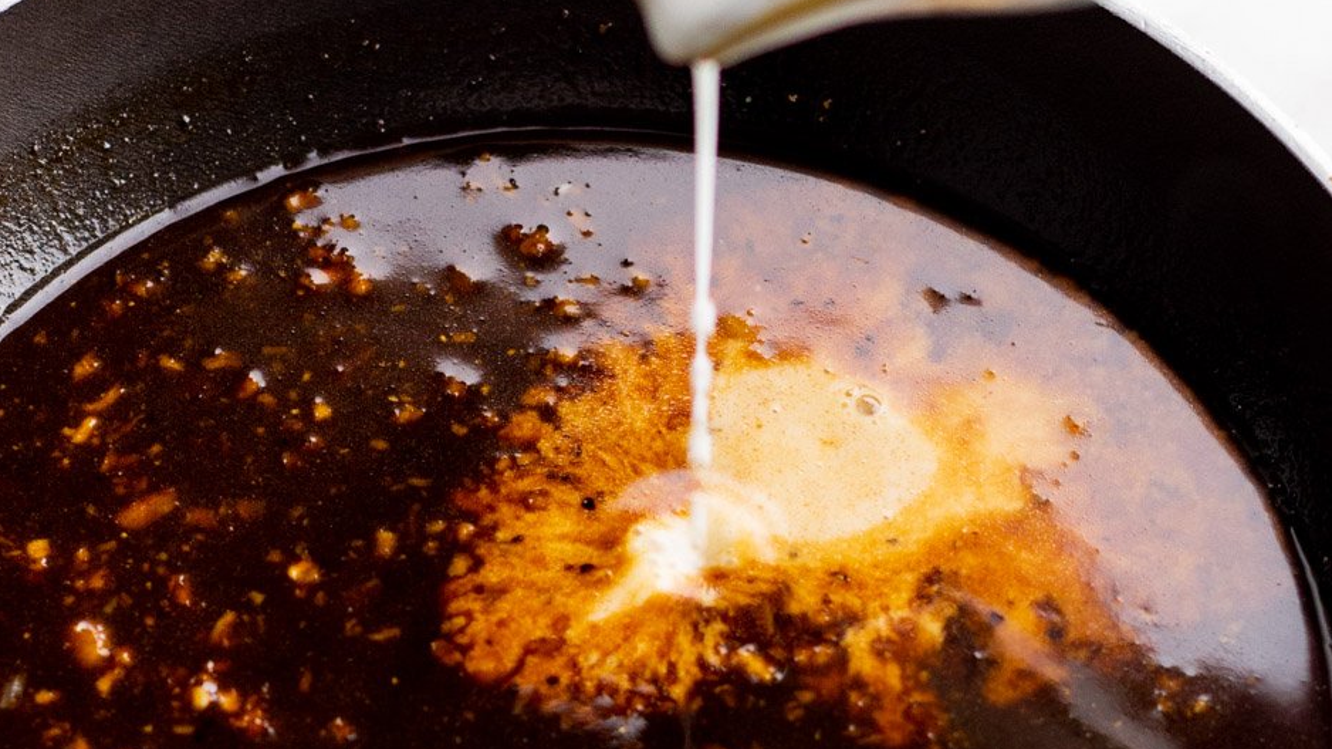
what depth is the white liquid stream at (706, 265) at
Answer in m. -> ~0.536 metres.
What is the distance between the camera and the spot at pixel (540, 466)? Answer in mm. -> ~557 millimetres.
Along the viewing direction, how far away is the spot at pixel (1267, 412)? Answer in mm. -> ~560 millimetres.
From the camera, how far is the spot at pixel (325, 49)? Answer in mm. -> ~594 millimetres.
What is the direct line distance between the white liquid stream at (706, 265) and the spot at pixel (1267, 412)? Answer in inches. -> ~3.8 inches.
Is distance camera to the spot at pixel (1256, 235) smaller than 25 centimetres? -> No.
